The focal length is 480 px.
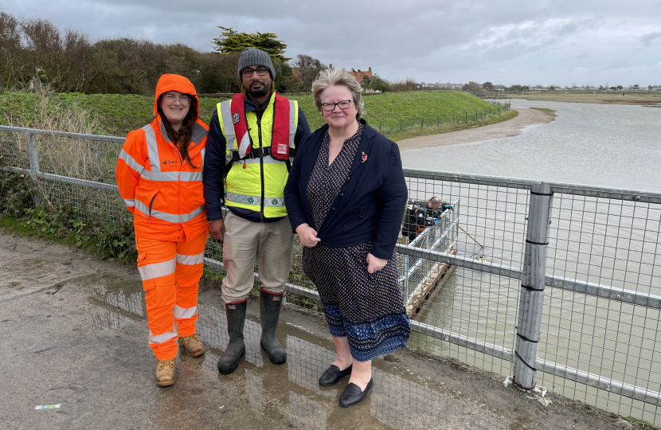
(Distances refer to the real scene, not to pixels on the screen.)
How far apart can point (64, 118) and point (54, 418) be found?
736cm

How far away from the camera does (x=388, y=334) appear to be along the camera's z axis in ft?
9.04

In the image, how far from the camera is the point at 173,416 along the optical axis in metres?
2.66

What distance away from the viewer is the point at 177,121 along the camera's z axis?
293 cm

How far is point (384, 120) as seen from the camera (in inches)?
1403

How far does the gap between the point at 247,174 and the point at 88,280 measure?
2680 millimetres

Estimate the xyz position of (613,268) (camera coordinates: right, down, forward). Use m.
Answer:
(1.56, 0.30, 2.64)

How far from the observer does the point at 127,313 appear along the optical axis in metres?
3.94

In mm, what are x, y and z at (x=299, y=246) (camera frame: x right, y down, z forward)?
(-343, 351, 5348)

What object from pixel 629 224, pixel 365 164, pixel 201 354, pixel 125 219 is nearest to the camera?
pixel 365 164

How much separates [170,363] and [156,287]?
50 centimetres

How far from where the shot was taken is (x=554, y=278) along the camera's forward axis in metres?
2.72

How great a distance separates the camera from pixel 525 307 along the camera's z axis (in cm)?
282

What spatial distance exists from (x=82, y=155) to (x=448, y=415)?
17.1 ft

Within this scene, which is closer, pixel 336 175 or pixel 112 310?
pixel 336 175

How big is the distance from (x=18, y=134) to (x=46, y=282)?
9.60 feet

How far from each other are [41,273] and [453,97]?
55539 mm

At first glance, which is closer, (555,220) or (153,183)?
(153,183)

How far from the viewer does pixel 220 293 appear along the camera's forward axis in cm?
432

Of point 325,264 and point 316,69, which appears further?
point 316,69

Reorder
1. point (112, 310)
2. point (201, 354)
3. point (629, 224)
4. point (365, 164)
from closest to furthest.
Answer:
point (365, 164)
point (201, 354)
point (112, 310)
point (629, 224)

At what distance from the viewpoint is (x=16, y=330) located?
362 cm

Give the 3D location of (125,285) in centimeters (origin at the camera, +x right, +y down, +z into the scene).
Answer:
(-193, 66, 450)
